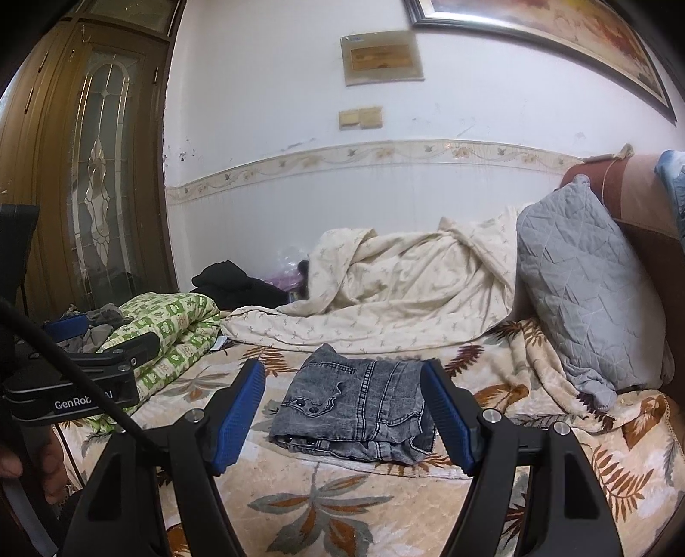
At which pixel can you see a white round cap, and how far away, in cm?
I can't spot any white round cap.

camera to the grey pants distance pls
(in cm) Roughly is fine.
The grey pants sits 36 centimeters from the camera.

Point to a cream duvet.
(398, 292)

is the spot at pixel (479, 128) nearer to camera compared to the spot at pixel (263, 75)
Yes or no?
yes

